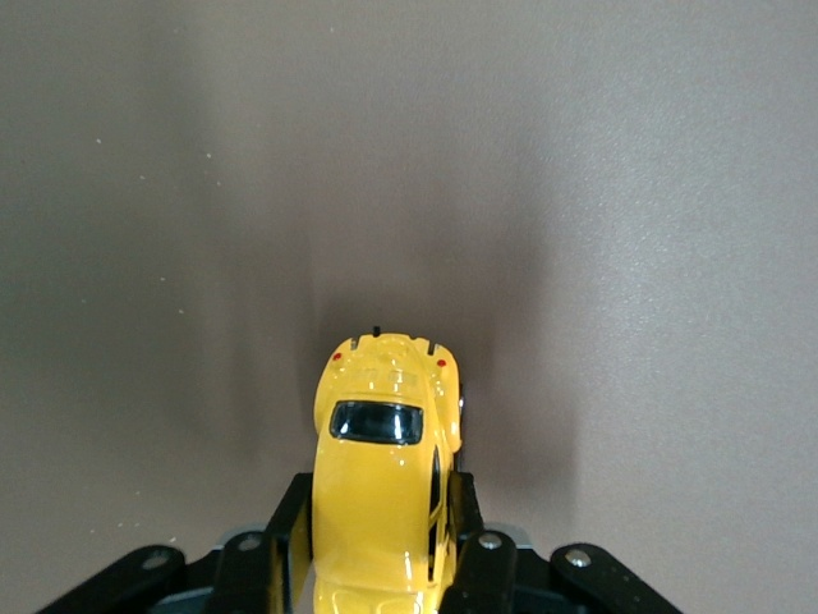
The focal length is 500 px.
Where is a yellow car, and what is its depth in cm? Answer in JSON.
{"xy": [387, 397], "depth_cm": 13.6}
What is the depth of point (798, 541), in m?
0.151
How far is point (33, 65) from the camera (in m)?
0.174
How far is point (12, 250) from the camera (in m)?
0.187
